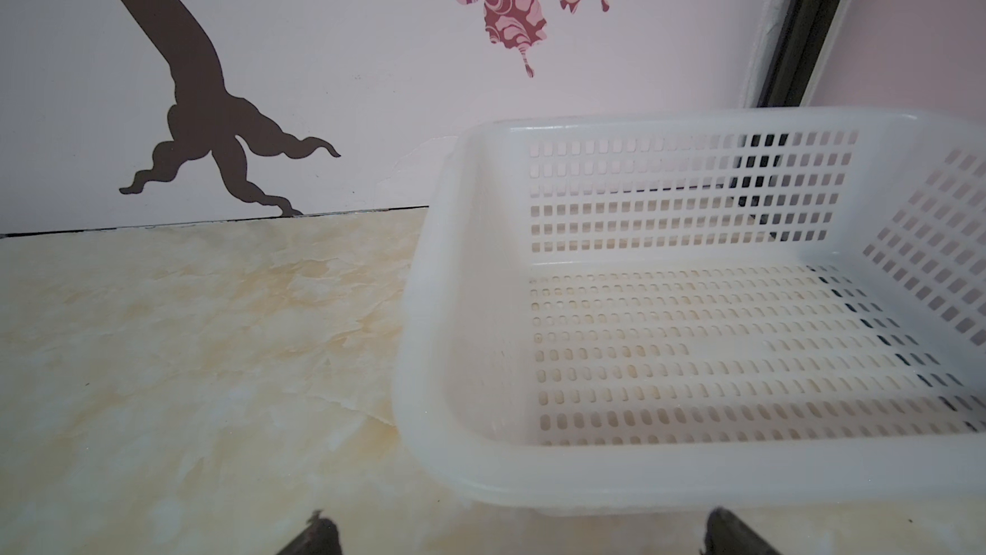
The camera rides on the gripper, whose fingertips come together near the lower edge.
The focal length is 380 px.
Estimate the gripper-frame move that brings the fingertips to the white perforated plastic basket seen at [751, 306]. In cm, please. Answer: right: 17.1cm, then down: 2.8cm, then forward: 18.6cm
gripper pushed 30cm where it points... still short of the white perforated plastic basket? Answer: no
